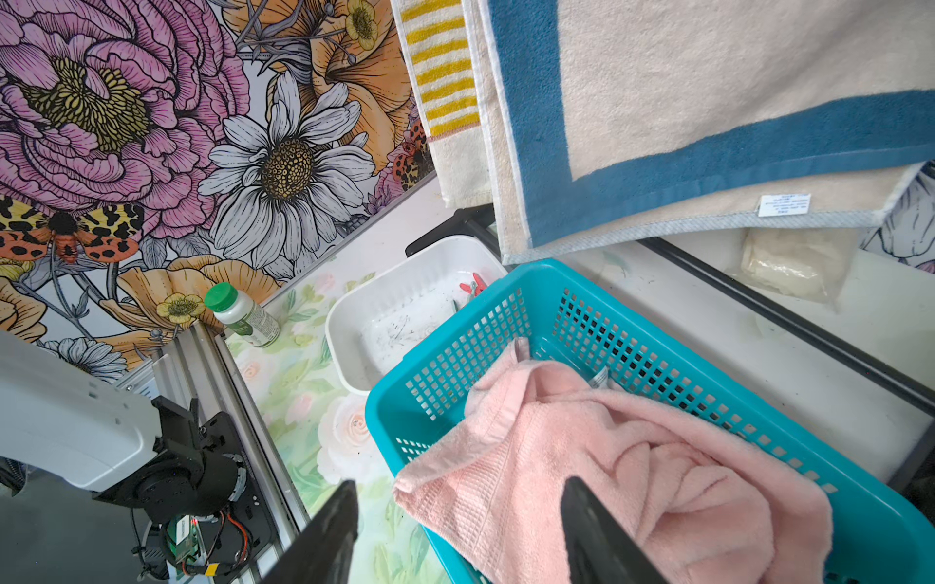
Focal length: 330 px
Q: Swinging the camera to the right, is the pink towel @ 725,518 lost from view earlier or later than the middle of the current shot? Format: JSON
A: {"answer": "later"}
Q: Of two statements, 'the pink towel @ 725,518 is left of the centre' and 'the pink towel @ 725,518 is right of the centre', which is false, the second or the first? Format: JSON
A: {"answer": "the first"}
